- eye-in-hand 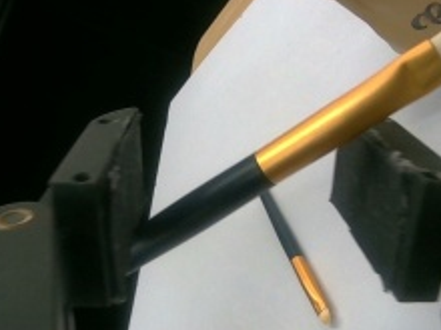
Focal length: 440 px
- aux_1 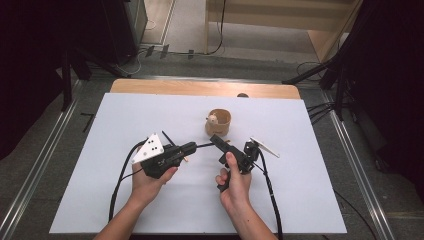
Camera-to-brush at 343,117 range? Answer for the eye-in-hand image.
3.2 inches
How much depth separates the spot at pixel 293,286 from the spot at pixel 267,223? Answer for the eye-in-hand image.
1.6 inches
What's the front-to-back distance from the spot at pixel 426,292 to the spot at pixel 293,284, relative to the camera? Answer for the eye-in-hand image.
6.0 inches
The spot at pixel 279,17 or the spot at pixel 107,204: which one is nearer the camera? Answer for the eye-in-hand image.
the spot at pixel 107,204
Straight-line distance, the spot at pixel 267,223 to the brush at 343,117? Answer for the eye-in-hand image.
8.0 inches
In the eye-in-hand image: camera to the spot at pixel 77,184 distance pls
3.0 inches
